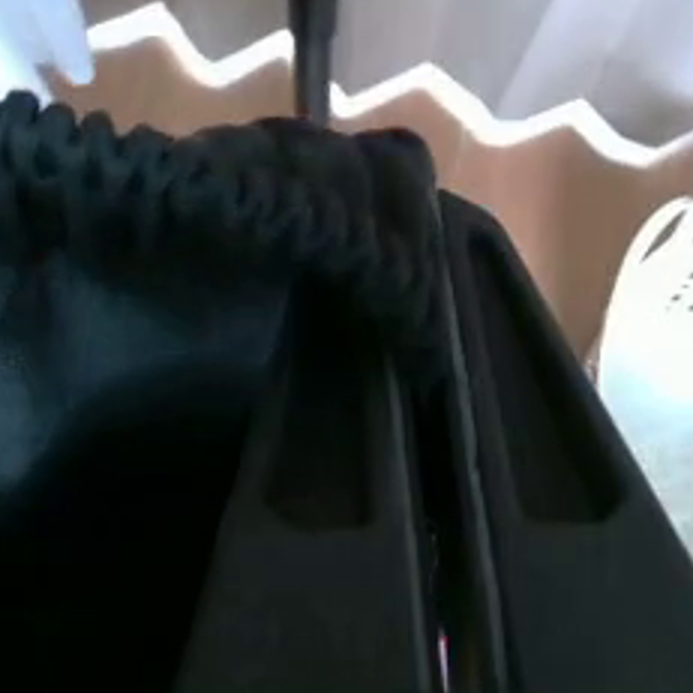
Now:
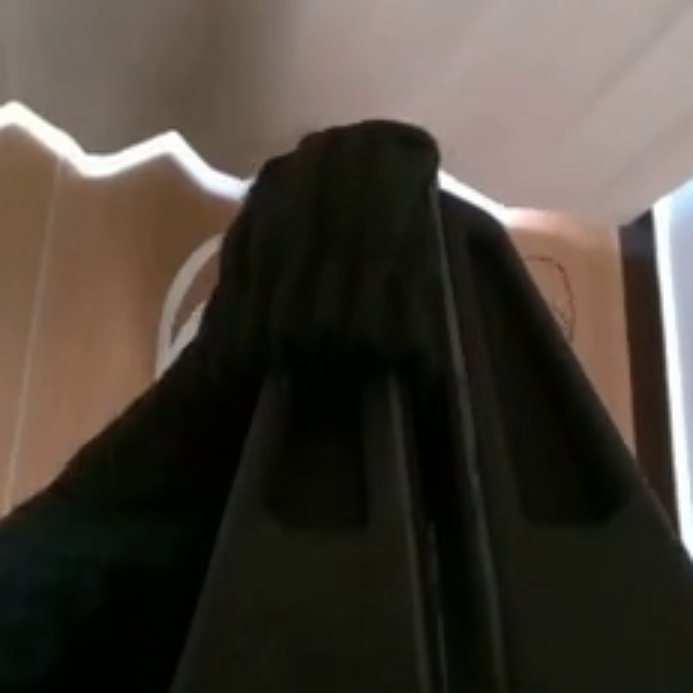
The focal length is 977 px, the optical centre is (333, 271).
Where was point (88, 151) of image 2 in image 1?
[497, 116]
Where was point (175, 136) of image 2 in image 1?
[583, 105]
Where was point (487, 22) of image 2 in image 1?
out of view
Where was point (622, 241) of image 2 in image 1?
out of view
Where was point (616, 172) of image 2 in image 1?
out of view
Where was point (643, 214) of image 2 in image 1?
out of view
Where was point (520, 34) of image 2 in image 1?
out of view
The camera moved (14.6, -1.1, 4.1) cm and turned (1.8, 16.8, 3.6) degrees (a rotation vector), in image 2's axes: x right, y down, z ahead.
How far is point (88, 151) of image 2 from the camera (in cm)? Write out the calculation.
Same point in image 1: (497, 116)
Lens distortion: small
Without the rotation = (497, 116) rotated by (-1.8, -16.8, -3.6) degrees = (199, 147)
Disparity in x = 199 - 88 = 111 px
Pixels from centre = 199 - 333 = -134 px
Depth = (focal length * move right - pixels from centre * move ahead) / disparity = (977 * 14.6 - (-134) * 4.1) / 111 = (14264.2 - (-549.4)) / 111 = 14813.6 / 111 = 133.5 cm
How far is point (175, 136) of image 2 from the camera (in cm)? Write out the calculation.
Same point in image 1: (583, 105)
Lens distortion: small
Without the rotation = (583, 105) rotated by (-1.8, -16.8, -3.6) degrees = (281, 135)
Disparity in x = 281 - 175 = 106 px
Pixels from centre = 281 - 333 = -52 px
Depth = (focal length * move right - pixels from centre * move ahead) / disparity = (977 * 14.6 - (-52) * 4.1) / 106 = (14264.2 - (-213.2)) / 106 = 14477.4 / 106 = 136.6 cm
